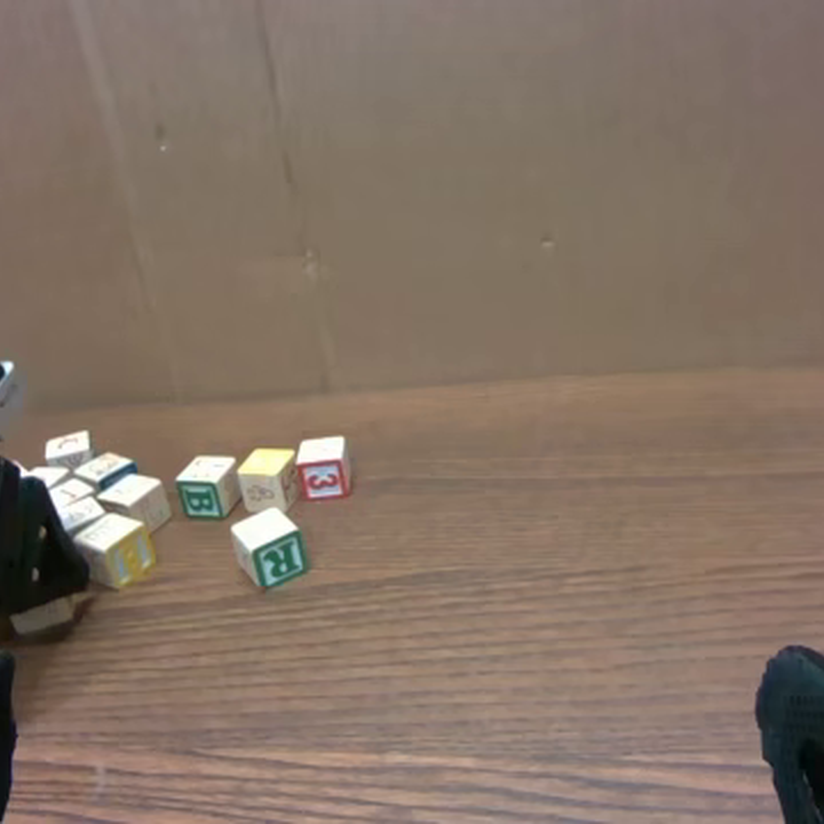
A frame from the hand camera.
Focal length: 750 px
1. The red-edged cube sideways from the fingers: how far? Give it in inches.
left 2.2 in
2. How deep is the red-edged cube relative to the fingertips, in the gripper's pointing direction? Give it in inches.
13.9 in
